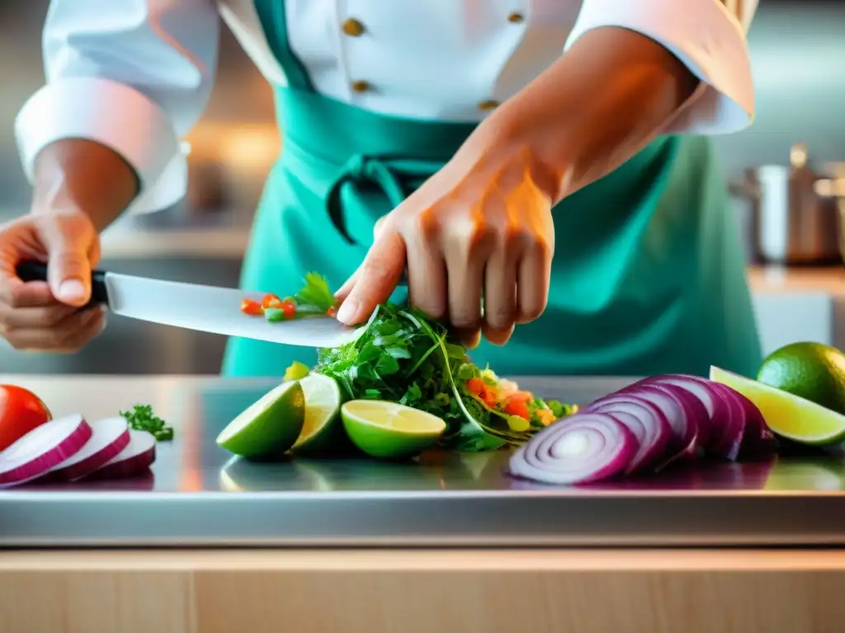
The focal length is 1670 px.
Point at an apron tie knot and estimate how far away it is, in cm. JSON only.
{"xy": [377, 177], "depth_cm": 135.6}
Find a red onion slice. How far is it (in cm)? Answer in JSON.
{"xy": [575, 450], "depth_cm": 93.4}
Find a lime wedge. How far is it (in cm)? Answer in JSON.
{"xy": [389, 428], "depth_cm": 97.5}
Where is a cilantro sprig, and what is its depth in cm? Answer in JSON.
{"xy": [148, 422], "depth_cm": 108.3}
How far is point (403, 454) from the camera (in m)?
0.99
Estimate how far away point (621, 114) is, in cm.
109.2
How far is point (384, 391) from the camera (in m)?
1.04
